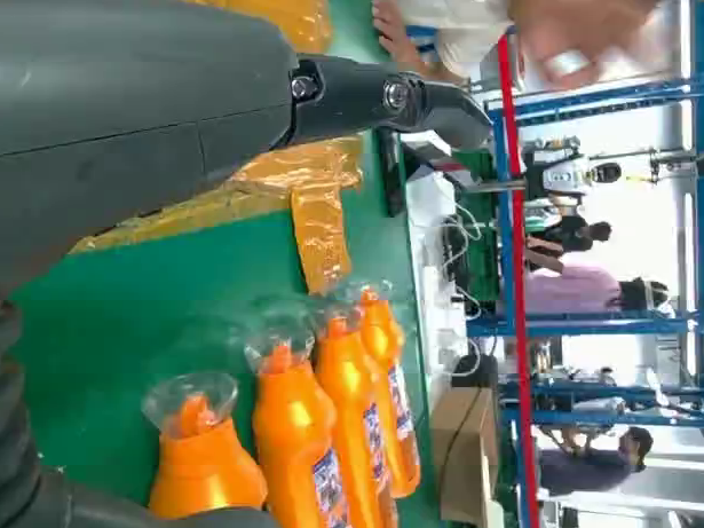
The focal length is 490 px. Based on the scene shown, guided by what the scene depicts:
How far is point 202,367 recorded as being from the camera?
38.8 centimetres

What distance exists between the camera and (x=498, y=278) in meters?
2.280

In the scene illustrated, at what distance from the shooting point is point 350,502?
1.648 ft

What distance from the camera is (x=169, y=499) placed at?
0.309 meters

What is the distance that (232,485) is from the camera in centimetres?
31.9

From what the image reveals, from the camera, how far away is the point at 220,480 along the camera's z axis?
0.315 meters

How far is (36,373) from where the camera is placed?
0.268m

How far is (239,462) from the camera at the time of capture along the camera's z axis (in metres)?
0.330

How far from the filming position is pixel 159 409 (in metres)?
0.320
